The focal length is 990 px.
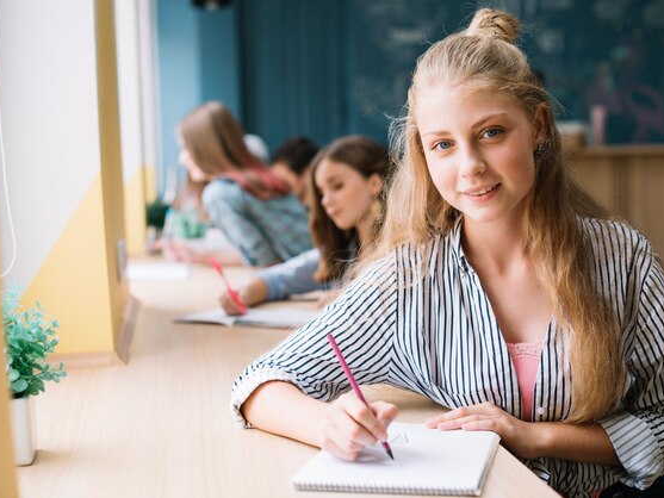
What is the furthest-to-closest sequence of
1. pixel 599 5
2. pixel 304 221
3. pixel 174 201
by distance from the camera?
pixel 599 5
pixel 174 201
pixel 304 221

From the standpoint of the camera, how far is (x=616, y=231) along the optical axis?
4.43ft

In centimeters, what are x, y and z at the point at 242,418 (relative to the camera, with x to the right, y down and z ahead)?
(-12, 22, 130)

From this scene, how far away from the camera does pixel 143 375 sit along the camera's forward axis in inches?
64.9

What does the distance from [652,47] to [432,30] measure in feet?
4.52

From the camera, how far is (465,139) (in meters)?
1.26

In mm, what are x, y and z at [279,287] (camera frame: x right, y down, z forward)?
(-127, 94, 2411)

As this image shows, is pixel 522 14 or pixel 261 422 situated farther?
pixel 522 14

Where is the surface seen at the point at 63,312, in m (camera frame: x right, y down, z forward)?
(-0.46, 0.11, 1.72)

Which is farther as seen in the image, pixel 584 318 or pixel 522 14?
pixel 522 14

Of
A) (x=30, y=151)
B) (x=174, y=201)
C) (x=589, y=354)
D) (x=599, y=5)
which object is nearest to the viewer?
(x=589, y=354)

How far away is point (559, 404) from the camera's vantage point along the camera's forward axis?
4.20 feet

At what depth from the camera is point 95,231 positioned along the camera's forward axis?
1731 mm

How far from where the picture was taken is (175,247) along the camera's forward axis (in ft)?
10.9

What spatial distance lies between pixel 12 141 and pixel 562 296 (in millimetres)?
966

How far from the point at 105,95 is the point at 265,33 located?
4676mm

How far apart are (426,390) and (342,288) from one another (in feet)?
0.62

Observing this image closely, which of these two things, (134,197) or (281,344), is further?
(134,197)

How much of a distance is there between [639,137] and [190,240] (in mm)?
3610

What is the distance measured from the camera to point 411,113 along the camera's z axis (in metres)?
1.36

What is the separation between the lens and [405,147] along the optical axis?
141cm

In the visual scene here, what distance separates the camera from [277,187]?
3.46 meters

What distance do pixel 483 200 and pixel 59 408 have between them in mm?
673
